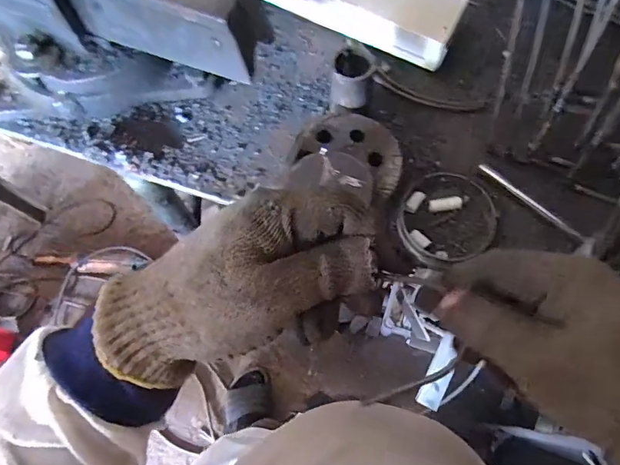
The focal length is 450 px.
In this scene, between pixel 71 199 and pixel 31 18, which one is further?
pixel 71 199

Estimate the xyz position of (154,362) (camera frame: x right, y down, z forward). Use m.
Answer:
(-0.074, 0.063, 0.224)

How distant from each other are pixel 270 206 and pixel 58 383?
0.417 ft

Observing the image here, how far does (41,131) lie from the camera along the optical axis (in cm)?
48.8

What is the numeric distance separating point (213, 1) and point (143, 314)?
0.271 m

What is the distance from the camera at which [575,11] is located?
14.51 inches

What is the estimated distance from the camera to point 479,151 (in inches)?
17.73

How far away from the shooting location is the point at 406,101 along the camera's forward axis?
483mm

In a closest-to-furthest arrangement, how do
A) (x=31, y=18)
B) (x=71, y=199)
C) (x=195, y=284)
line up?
(x=195, y=284) < (x=31, y=18) < (x=71, y=199)

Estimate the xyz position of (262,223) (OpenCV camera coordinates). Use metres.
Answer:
(-0.022, -0.004, 0.218)

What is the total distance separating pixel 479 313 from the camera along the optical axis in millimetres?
212

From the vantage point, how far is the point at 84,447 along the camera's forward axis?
23.2 centimetres

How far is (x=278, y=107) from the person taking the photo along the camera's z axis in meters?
0.494

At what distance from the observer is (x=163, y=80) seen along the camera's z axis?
484mm

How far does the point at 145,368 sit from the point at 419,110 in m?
0.381

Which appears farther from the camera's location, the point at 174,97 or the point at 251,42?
the point at 174,97

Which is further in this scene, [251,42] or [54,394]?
[251,42]

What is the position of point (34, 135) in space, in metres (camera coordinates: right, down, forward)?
(-0.276, -0.098, 0.492)

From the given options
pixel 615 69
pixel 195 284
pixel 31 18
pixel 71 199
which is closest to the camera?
pixel 195 284

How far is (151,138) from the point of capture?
0.473 metres

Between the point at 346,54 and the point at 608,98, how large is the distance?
23.4 centimetres

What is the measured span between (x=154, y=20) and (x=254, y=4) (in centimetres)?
8.4

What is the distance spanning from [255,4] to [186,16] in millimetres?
61
